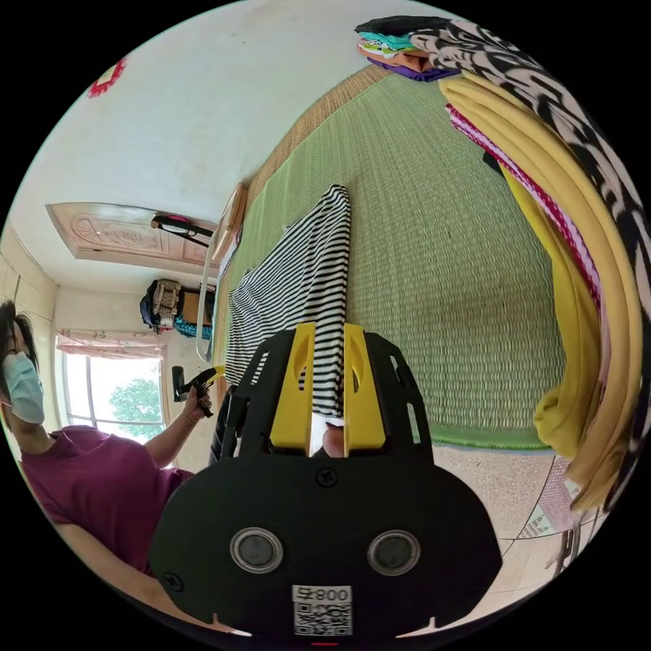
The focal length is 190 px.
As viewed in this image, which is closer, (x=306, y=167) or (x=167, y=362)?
(x=306, y=167)

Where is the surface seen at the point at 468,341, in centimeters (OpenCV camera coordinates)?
(12.7, 1.1, 14.4)

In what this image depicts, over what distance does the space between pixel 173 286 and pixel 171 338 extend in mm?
1070

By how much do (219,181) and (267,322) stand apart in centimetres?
106.6

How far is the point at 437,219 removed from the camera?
0.570ft

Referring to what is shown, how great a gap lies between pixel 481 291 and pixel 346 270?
0.179 metres

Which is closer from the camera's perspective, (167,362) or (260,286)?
(260,286)

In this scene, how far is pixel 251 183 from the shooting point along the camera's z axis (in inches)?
33.24

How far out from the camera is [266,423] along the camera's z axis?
0.064 meters

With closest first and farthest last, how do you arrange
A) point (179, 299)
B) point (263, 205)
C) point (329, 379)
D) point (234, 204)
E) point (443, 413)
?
1. point (443, 413)
2. point (329, 379)
3. point (263, 205)
4. point (234, 204)
5. point (179, 299)

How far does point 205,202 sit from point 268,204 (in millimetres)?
823

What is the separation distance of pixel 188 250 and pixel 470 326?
7.567ft

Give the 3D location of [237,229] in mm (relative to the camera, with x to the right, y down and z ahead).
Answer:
(-464, -511, 828)

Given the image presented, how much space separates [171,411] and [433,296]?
12.616 feet

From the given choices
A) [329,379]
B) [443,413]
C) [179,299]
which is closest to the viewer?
[443,413]

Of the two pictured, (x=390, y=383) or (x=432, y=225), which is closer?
(x=390, y=383)

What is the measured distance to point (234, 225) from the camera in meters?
0.812

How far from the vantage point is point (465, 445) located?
127 mm

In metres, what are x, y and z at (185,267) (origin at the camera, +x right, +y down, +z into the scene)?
(-1.731, -0.755, 1.855)

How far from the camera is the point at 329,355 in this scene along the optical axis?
9.93 inches

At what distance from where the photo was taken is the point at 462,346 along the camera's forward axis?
14.7cm

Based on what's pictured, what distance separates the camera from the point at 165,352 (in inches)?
95.31

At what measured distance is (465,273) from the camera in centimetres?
15.0
